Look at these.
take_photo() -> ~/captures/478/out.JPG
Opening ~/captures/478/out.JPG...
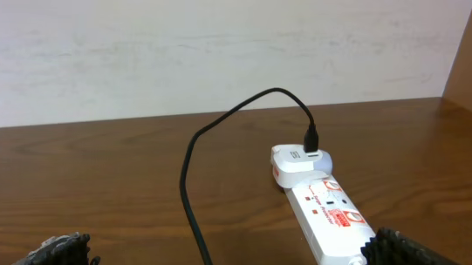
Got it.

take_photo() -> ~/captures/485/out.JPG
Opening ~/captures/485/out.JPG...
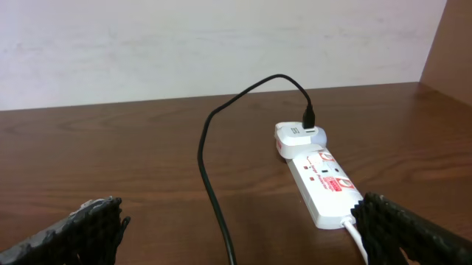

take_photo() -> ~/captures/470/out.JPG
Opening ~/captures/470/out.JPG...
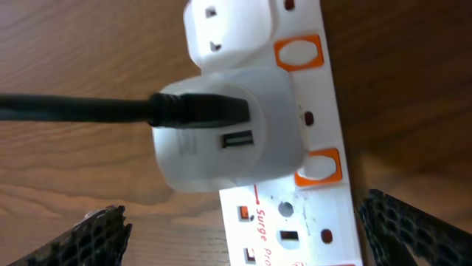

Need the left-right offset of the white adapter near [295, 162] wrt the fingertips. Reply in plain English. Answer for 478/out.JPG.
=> 8.7cm right.
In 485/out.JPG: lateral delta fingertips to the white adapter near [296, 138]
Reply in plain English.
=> Close to 8.8cm right.
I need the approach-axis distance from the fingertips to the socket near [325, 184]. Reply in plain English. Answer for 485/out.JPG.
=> I'd say 17.3cm.
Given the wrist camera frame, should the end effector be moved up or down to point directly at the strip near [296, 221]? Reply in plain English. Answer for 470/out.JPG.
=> Go down to aim at the strip near [296, 221].
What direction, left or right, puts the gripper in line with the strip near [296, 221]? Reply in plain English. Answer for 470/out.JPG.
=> right
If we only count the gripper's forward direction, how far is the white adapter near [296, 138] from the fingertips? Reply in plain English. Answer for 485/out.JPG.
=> 23.8cm or so.
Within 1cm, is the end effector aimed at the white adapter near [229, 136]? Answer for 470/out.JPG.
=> no
